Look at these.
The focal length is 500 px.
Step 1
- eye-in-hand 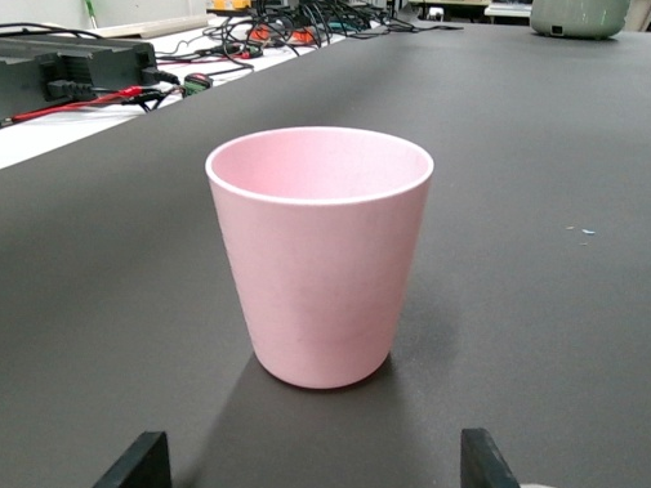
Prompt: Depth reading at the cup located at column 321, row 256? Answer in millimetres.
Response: 149 millimeters

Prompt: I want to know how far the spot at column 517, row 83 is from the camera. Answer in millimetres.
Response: 741 millimeters

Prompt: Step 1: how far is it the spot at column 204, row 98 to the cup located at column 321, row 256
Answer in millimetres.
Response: 530 millimeters

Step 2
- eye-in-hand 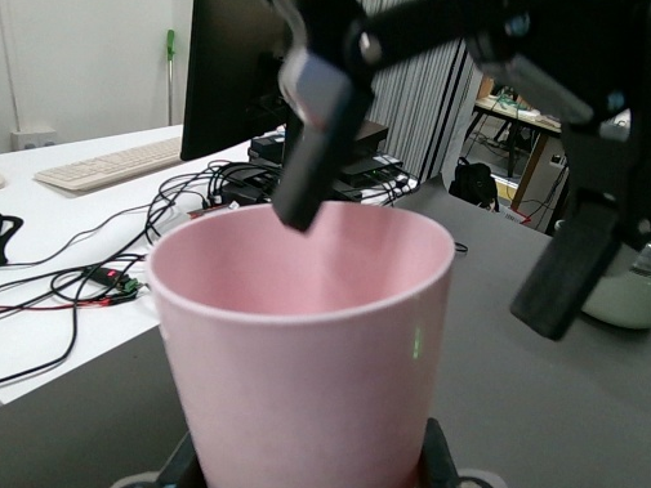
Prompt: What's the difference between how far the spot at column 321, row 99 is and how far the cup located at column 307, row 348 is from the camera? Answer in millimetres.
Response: 44 millimeters

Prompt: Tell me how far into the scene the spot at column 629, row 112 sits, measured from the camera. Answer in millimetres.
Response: 149 millimeters

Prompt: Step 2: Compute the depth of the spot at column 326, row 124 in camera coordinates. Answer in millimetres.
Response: 129 millimeters

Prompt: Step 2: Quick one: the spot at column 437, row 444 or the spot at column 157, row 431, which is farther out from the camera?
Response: the spot at column 157, row 431

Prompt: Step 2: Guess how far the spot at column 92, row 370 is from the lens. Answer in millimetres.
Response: 647 millimeters

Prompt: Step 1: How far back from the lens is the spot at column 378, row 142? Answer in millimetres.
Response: 195 millimeters

